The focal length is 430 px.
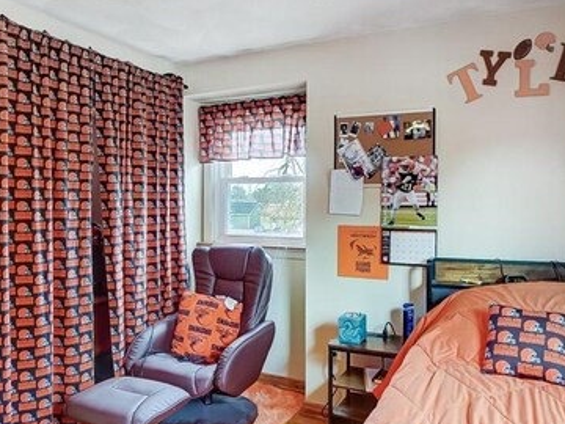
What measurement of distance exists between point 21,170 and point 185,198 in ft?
4.15

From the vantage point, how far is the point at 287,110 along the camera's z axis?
3077 mm

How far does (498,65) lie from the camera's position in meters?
2.29

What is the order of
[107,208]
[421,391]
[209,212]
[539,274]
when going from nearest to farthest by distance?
1. [421,391]
2. [539,274]
3. [107,208]
4. [209,212]

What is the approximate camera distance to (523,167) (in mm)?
2236

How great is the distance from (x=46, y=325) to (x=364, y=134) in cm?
205

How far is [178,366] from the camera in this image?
2512mm

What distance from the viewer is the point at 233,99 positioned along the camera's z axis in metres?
3.33

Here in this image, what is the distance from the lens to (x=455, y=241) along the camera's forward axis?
239 cm

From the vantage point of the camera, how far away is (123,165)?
2.79m

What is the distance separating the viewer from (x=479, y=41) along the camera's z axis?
2.34 metres

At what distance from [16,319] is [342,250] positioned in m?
1.80

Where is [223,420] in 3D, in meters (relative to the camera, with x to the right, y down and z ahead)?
(-0.35, 1.26, 2.66)

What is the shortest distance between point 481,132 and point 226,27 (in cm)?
162

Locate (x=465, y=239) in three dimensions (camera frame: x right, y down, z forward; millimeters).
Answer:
(1046, 155, 2372)

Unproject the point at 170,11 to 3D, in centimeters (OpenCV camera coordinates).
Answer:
(-61, -110, 237)

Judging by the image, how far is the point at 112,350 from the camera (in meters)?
2.74

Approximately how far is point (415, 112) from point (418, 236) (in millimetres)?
740

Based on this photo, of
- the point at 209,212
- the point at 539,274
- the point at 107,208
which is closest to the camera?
the point at 539,274

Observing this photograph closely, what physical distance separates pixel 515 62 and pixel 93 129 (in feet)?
8.07

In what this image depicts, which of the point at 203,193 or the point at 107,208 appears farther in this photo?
the point at 203,193

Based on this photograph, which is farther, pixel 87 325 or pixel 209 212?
pixel 209 212

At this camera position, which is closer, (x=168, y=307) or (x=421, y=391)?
(x=421, y=391)
